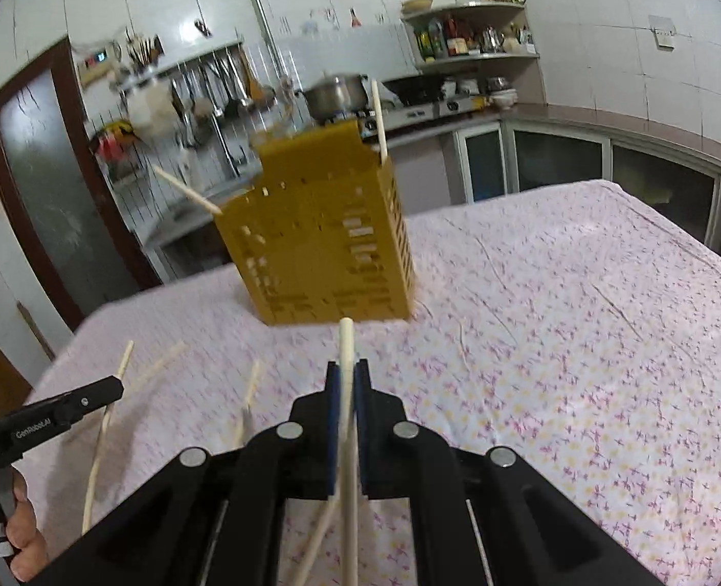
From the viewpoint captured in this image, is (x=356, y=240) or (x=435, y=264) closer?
(x=356, y=240)

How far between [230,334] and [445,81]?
4.657 ft

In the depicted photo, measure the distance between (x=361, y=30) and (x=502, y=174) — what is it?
3.477ft

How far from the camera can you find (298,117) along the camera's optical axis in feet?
4.32

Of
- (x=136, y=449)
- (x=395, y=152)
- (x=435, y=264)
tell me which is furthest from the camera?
(x=395, y=152)

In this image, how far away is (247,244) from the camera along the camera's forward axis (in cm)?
26.0

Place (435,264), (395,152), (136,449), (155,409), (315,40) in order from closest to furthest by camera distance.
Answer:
(136,449)
(155,409)
(435,264)
(395,152)
(315,40)

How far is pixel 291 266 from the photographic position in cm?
26.5

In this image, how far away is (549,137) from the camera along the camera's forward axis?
3.377 feet

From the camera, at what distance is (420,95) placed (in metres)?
1.18

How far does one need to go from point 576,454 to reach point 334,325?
8.86 inches

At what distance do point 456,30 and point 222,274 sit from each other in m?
1.76

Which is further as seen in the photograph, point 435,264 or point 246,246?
point 435,264

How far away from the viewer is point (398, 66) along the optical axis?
1433mm

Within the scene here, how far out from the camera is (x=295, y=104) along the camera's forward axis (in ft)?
4.17

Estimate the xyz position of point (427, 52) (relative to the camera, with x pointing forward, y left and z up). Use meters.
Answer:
(1.401, -0.408, 1.376)

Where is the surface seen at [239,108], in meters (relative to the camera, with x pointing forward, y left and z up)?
(1.078, 0.494, 0.767)

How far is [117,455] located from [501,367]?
338 millimetres

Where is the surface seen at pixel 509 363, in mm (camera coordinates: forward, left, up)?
(202, -105, -50)

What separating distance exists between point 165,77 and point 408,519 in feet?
5.01

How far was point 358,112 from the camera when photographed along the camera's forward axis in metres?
1.10

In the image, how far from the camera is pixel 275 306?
29.7cm

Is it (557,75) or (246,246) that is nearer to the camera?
(246,246)
